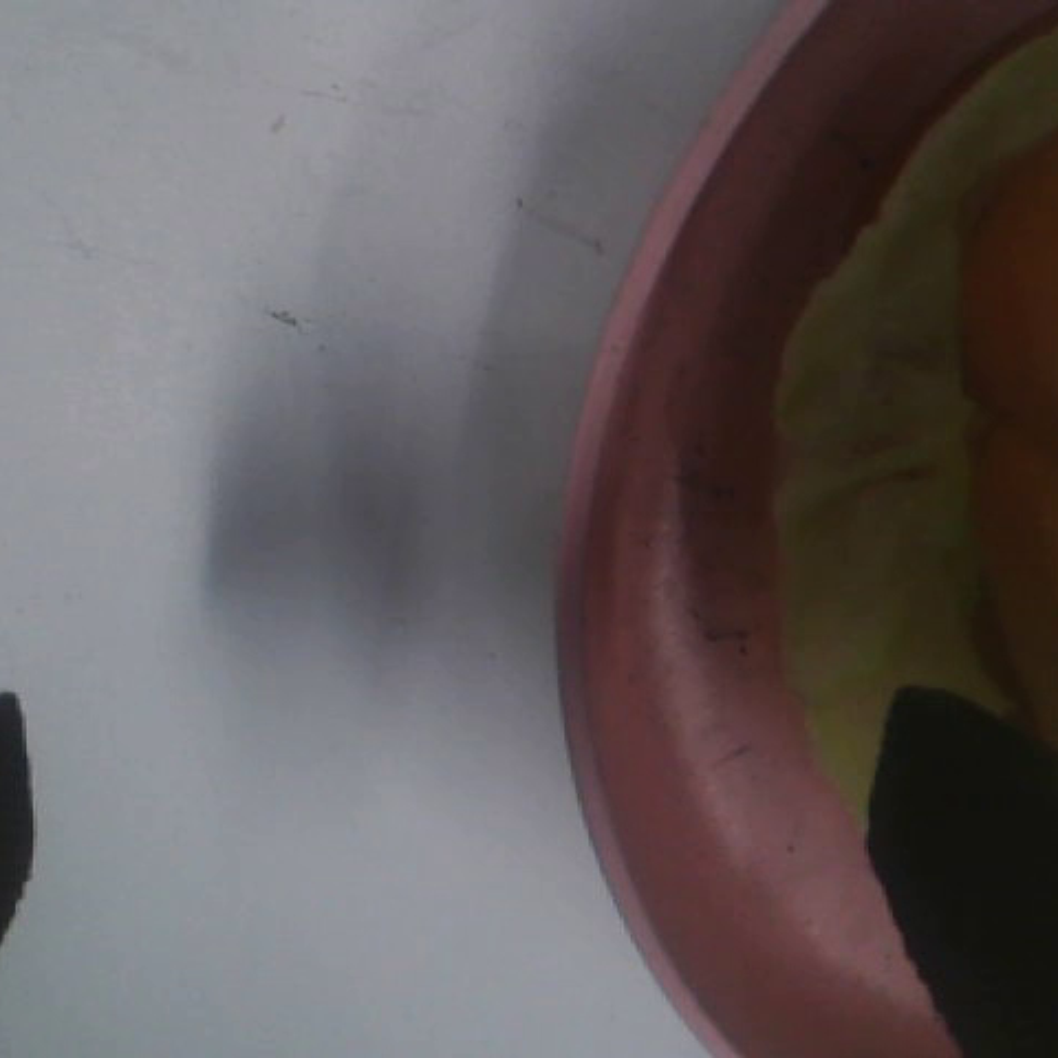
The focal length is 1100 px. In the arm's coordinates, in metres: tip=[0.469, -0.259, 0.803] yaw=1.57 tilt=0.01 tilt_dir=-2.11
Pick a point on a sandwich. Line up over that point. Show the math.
Sandwich: pixel (981, 422)
Spot straight below the gripper: (449, 580)
Gap right in the image ≈ 0.058 m
Gap up in the image ≈ 0.036 m
Image right, in the arm's axes = (cos(yaw), sin(yaw)) = (cos(1.57), sin(1.57)) = (0.001, 1.000)
Image up, in the arm's axes = (-sin(yaw), cos(yaw)) = (-1.000, 0.001)
Move = gap right × image right + gap up × image up = 0.058 × (0.001, 1.000) + 0.036 × (-1.000, 0.001) = (-0.036, 0.058) m
Target = tip + move = (0.469, -0.259) + (-0.036, 0.058) = (0.433, -0.201) m
Distance to move = √((-0.036)² + 0.058²) = 0.068 m
Lined up to begin with (within 0.02 m)? 0.068 ≥ 0.02, so no
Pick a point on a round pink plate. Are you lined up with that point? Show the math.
Round pink plate: pixel (651, 598)
Spot straight below the gripper: (449, 580)
Gap right in the image ≈ 0.029 m
Gap up in the image ≈ 0.002 m
Image right, in the arm's axes = (cos(yaw), sin(yaw)) = (cos(1.57), sin(1.57)) = (0.001, 1.000)
Image up, in the arm's axes = (-sin(yaw), cos(yaw)) = (-1.000, 0.001)
Move = gap right × image right + gap up × image up = 0.029 × (0.001, 1.000) + 0.002 × (-1.000, 0.001) = (-0.002, 0.029) m
Target = tip + move = (0.469, -0.259) + (-0.002, 0.029) = (0.467, -0.230) m
Distance to move = √((-0.002)² + 0.029²) = 0.029 m
Lined up (within 0.02 m)? 0.029 ≥ 0.02, so no
